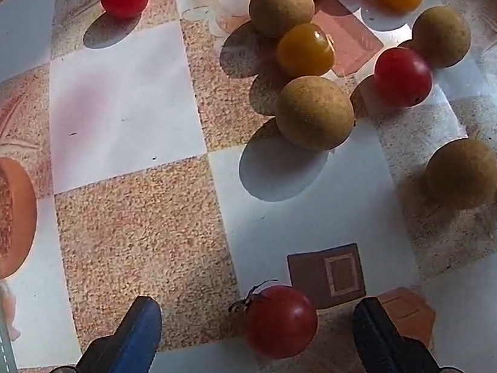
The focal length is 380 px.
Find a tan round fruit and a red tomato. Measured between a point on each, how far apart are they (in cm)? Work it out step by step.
Tan round fruit: at (313, 115), depth ≈ 11.5 cm
Red tomato: at (404, 80), depth ≈ 12.3 cm
Gap in the image plane ≈ 4.0 cm
Depth gap = 12.3 − 11.5 = 0.8 cm
Distance = √(gap in the image plane² + depth gap²) = √(4.0² + 0.8²) = 4.1 cm
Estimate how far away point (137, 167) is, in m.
0.135
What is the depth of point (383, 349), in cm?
8.8
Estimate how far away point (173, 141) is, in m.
0.137
